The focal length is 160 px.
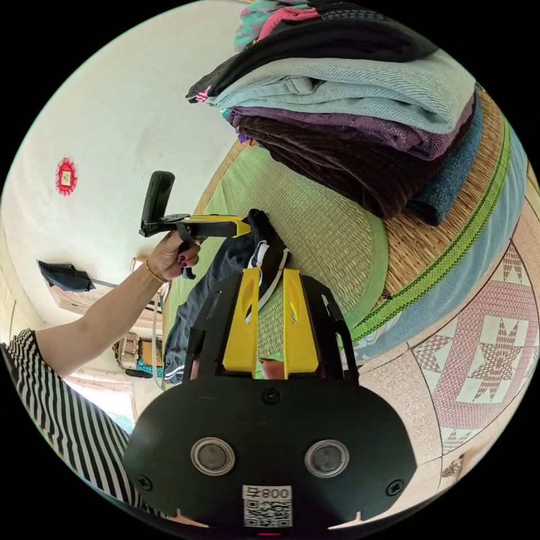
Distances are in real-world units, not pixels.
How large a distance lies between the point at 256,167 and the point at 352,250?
472 millimetres

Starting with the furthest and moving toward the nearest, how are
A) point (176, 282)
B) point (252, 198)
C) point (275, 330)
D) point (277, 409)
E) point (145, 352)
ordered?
1. point (145, 352)
2. point (176, 282)
3. point (252, 198)
4. point (275, 330)
5. point (277, 409)

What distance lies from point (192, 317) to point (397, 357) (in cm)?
93.4

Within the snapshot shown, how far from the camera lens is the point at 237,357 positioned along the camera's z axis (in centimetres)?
6.3

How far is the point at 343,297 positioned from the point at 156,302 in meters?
1.859

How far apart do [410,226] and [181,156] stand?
4.064 feet

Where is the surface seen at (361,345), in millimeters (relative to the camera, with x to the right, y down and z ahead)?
(117, 93, 177)

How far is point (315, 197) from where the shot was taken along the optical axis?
0.260 meters

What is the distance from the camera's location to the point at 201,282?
19.87 inches

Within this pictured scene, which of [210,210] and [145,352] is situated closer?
[210,210]

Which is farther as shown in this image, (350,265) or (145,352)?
(145,352)

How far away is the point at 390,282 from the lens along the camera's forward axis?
151mm

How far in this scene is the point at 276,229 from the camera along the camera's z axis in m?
0.321

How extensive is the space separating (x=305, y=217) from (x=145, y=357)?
3423 millimetres

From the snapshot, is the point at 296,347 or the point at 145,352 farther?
the point at 145,352

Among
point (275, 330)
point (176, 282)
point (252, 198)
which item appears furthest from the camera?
point (176, 282)

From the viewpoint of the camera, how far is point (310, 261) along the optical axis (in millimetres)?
243

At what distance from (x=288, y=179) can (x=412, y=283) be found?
325mm

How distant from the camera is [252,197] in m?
0.442

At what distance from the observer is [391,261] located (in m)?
0.154

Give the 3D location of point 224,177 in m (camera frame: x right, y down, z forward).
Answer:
(-0.258, -0.520, 0.732)

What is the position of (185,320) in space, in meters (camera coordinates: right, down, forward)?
(-0.395, 0.207, 0.634)

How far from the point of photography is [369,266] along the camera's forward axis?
6.76 inches
